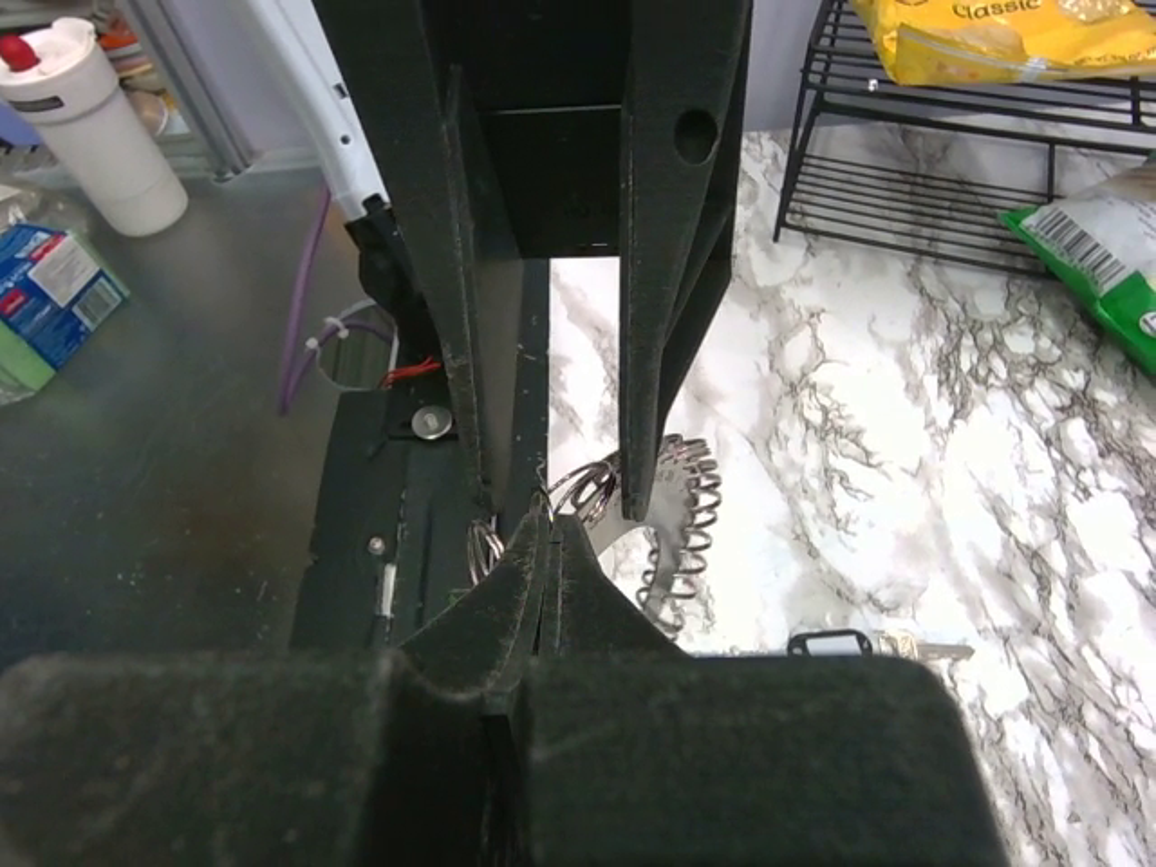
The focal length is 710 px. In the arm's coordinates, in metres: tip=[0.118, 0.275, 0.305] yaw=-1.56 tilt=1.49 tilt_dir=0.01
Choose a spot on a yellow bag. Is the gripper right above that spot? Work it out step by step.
Yellow bag: pixel (929, 40)
Spot straight below the gripper: (600, 782)
Offset right in the picture: about 0.215 m
Offset up in the picture: about 0.368 m
Picture right, in the arm's axes = (cos(yaw), sin(yaw)) = (cos(-1.56), sin(-1.56)) = (0.011, -1.000)
Picture up, in the arm's axes = (-sin(yaw), cos(yaw)) = (1.000, 0.011)
Move = offset right * picture right + offset up * picture up = 0.215 * (0.011, -1.000) + 0.368 * (1.000, 0.011) = (0.370, -0.211) m
Goal = tip + move = (0.118, 0.275) + (0.370, -0.211) = (0.488, 0.064) m
Length of the move = sqrt(0.370^2 + (-0.211)^2) = 0.426 m
Lined up (within 0.02 m)? 0.426 >= 0.02, so no
